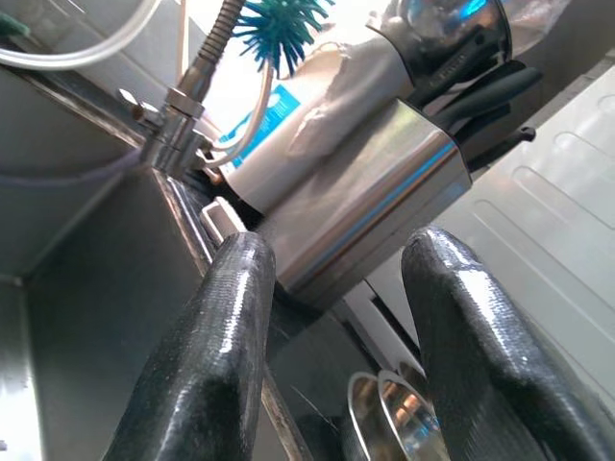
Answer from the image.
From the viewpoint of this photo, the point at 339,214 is 15 inches away.
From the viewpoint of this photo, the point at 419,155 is 15 inches away.
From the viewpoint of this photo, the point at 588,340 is 20 inches away.
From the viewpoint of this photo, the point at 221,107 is 18 inches away.
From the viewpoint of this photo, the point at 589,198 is 22 inches away.
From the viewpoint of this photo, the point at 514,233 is 23 inches away.
